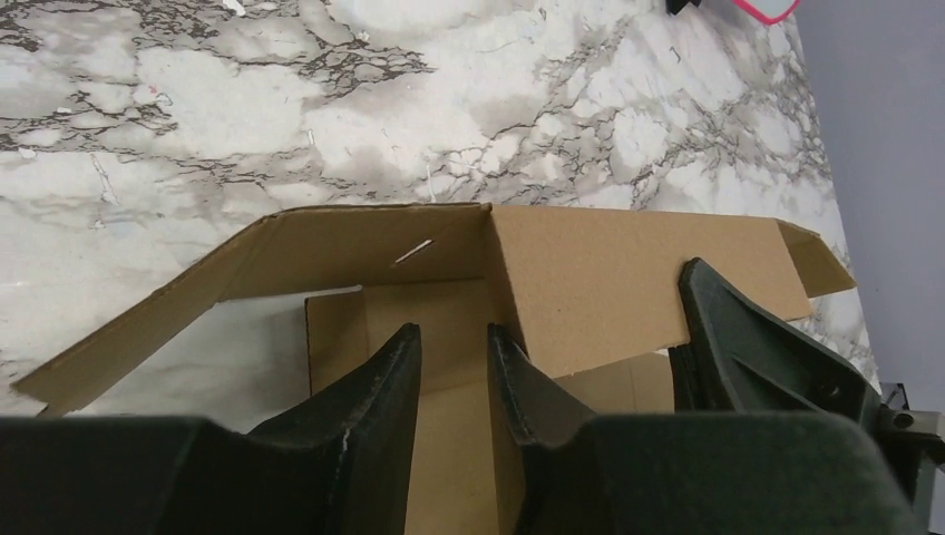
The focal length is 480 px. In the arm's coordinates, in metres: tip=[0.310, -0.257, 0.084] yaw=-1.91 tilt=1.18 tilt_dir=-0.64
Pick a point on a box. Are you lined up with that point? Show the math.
Box: pixel (559, 272)
Going straight down, the gripper lands at: (361, 345)
Offset right in the picture ≈ 0.020 m
Offset up in the picture ≈ 0.018 m
Picture right, in the arm's axes = (cos(yaw), sin(yaw)) = (cos(-1.91), sin(-1.91)) = (-0.333, -0.943)
Picture up, in the arm's axes = (-sin(yaw), cos(yaw)) = (0.943, -0.333)
Move = offset right × picture right + offset up × picture up = 0.020 × (-0.333, -0.943) + 0.018 × (0.943, -0.333) = (0.010, -0.025) m
Goal = tip + move = (0.310, -0.257) + (0.010, -0.025) = (0.320, -0.282) m
Distance to move = √(0.010² + (-0.025)²) = 0.027 m
Lined up (within 0.02 m)? 0.027 ≥ 0.02, so no
